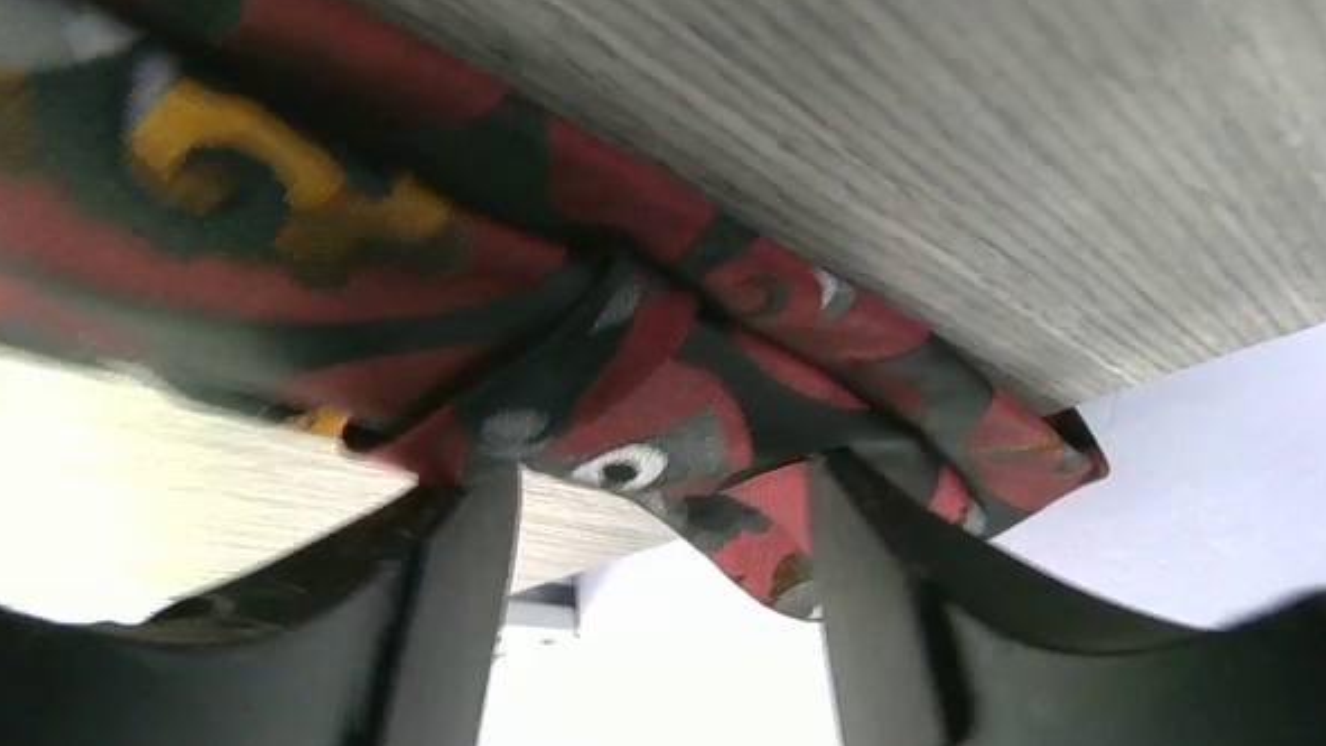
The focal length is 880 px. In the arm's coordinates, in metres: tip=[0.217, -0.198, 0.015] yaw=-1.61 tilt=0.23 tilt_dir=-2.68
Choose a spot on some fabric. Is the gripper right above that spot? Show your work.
Fabric: at (229, 187)
Spot straight below the gripper: (656, 449)
Error right in the image ≈ -0.036 m
Error up in the image ≈ 0.080 m
Image right, in the arm's axes = (cos(yaw), sin(yaw)) = (cos(-1.61), sin(-1.61)) = (-0.039, -0.999)
Image up, in the arm's axes = (-sin(yaw), cos(yaw)) = (0.999, -0.039)
Move = error right × image right + error up × image up = -0.036 × (-0.039, -0.999) + 0.080 × (0.999, -0.039) = (0.081, 0.033) m
Target = tip + move = (0.217, -0.198) + (0.081, 0.033) = (0.298, -0.165) m
Length of the move = √(0.081² + 0.033²) = 0.087 m
Lined up (within 0.02 m)? 0.087 ≥ 0.02, so no
